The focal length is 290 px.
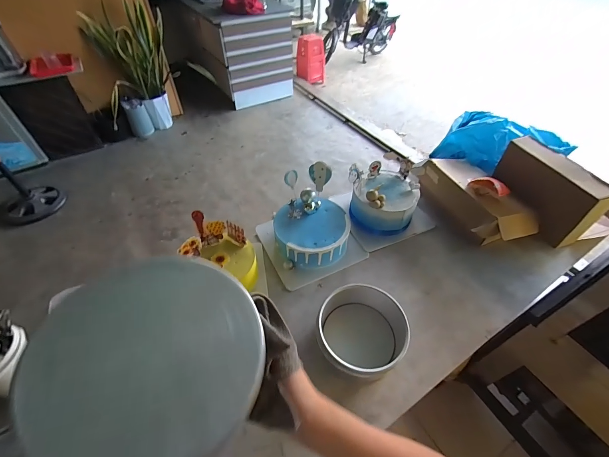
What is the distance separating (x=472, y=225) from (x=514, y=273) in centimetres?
17.4

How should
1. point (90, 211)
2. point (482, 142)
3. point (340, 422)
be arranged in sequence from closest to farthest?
point (340, 422), point (482, 142), point (90, 211)

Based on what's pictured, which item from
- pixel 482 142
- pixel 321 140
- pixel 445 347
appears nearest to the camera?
pixel 445 347

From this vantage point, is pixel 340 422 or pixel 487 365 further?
pixel 487 365

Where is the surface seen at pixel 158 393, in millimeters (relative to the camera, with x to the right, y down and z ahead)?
(-118, 133, 233)

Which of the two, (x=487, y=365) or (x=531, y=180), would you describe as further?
(x=487, y=365)

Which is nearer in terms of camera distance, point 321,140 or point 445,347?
point 445,347

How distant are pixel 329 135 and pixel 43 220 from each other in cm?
224.7

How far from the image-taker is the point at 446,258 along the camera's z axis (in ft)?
2.78

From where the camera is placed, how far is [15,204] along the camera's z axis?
6.349 ft

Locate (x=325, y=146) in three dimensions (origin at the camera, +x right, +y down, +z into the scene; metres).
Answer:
(0.187, -0.741, 2.613)

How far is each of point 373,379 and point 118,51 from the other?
2827 mm

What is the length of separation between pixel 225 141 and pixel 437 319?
2.31 m

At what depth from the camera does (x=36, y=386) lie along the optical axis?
20.3 cm

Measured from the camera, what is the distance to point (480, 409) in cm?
110.4

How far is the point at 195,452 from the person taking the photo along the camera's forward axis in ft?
0.73

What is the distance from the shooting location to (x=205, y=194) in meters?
2.16

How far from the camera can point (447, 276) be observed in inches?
32.36

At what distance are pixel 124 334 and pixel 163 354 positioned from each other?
0.118ft

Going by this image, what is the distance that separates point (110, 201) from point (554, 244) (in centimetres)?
247.8

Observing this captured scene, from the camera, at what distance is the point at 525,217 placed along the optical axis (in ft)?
2.81

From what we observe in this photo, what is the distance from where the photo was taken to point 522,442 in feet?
3.33

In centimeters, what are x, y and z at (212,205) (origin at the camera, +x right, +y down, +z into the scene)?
(-66.7, -16.8, 208.7)
